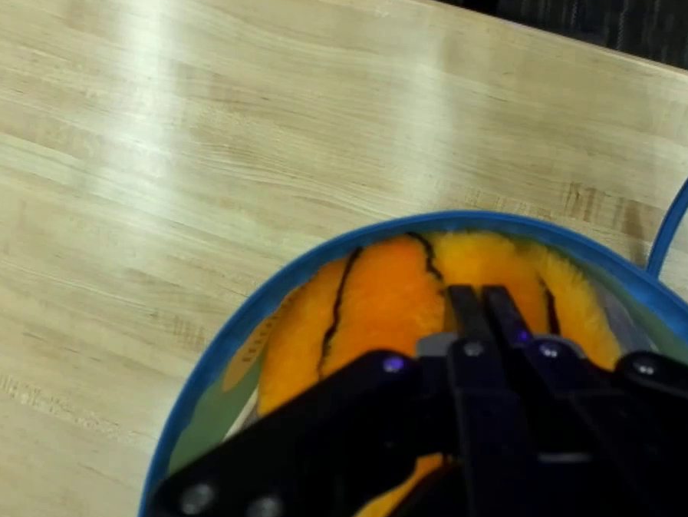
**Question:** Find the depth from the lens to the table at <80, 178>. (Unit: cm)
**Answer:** It's roughly 51.3 cm from the lens.

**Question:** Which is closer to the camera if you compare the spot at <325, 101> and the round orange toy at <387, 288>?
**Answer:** The round orange toy at <387, 288> is closer to the camera.

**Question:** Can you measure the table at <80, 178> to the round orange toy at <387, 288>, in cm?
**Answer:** Close to 42.5 cm.

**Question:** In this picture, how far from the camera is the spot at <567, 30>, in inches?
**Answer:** Its depth is about 52.0 in.

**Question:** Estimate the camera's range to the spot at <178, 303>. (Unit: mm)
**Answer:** Looks like 504 mm.

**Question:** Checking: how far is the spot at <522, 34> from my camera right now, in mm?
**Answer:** Roughly 427 mm from the viewpoint.

